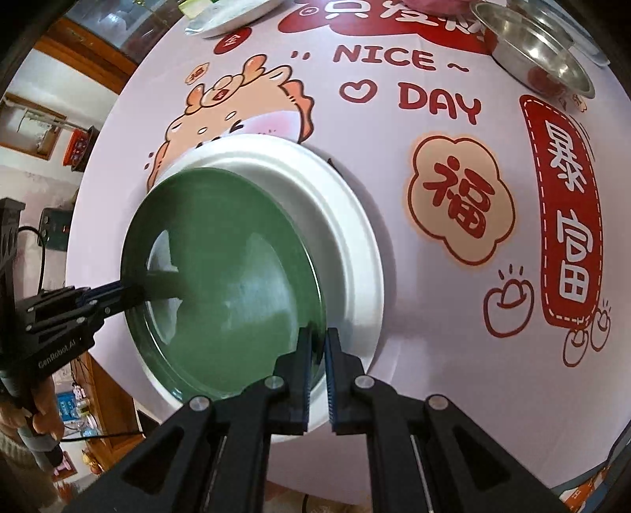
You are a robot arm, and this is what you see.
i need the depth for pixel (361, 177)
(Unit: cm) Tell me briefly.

14.6 cm.

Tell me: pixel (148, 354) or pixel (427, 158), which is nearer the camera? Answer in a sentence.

Pixel (427, 158) is closer to the camera.

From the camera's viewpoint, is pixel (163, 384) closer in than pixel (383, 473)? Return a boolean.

false

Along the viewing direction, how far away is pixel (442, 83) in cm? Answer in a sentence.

Pixel (442, 83) sits about 13.2 cm away.

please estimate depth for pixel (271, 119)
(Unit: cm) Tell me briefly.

About 16.4 cm.

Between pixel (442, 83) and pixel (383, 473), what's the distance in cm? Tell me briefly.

Approximately 23.7 cm.

